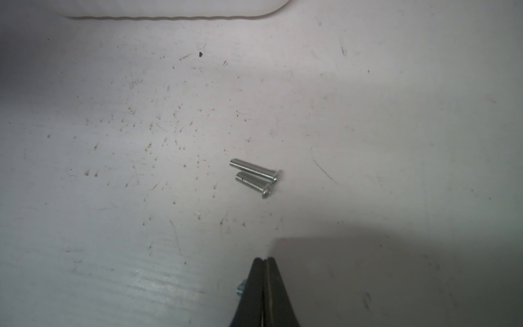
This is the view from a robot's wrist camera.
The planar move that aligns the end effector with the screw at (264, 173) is 0.001 metres to the right and 0.030 metres up.
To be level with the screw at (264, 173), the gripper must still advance 0.038 metres.
